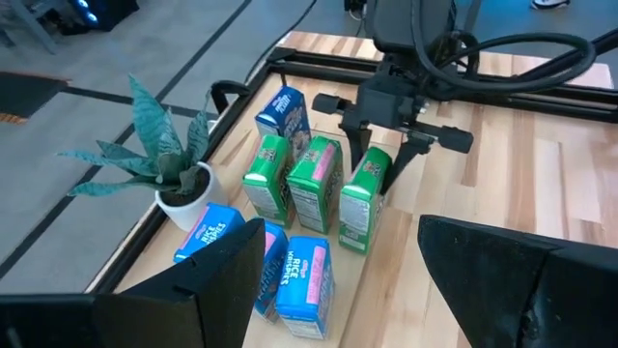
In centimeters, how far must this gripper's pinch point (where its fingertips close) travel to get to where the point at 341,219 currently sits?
29.5

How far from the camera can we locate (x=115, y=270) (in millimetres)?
492

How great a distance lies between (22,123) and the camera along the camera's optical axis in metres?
2.147

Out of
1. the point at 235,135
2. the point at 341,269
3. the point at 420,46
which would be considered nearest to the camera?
the point at 420,46

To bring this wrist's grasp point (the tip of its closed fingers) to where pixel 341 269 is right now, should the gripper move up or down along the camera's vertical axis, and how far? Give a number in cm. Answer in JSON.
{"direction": "down", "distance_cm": 10.6}

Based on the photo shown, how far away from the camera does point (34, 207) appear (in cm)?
169.4

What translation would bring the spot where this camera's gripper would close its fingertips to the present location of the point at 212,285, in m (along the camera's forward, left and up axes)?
(-0.044, 0.031, -0.004)

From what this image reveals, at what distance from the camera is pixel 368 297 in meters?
0.437

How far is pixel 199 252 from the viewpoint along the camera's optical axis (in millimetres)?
78

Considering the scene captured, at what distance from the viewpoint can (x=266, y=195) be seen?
391 millimetres

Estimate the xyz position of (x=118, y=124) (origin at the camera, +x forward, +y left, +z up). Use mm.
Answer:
(2021, 1261, 343)

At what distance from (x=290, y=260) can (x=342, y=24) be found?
8.301 feet

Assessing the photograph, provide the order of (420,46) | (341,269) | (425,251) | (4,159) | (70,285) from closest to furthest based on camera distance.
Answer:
(425,251) → (420,46) → (341,269) → (70,285) → (4,159)

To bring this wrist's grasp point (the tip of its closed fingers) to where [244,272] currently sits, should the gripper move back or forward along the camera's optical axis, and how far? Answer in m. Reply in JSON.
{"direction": "back", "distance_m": 0.024}

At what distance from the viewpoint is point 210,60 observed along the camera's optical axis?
2353 millimetres

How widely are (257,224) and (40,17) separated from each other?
394.1cm

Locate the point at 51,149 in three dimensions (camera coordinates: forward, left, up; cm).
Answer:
(195.1, 164.2, 17.4)

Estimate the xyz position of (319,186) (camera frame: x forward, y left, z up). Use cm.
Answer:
(36.4, -0.8, -1.1)

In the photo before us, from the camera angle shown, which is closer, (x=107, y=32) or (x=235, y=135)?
(x=235, y=135)

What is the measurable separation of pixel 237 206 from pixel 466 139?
38.9 centimetres

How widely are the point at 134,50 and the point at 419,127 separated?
2916mm

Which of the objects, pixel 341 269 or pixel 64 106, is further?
pixel 64 106

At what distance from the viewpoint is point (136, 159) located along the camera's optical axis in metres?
0.428

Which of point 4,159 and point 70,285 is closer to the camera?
point 70,285

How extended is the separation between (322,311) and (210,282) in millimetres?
273

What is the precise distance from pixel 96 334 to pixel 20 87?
10.998 feet

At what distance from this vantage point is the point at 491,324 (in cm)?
7.0
